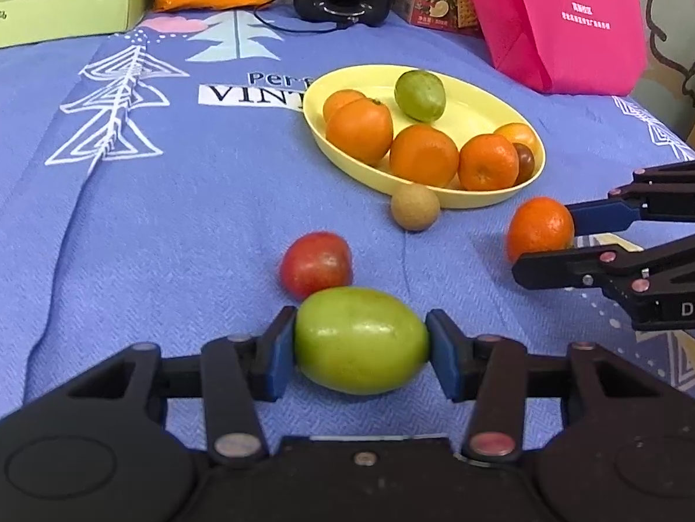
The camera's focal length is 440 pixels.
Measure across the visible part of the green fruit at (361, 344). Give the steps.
Actual span ≈ 3.6 cm
Endpoints: (361, 288), (361, 395)
Span in the image = 395 − 288 = 107 px
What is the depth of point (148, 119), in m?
0.271
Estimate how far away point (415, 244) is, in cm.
23.1
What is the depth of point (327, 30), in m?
0.462
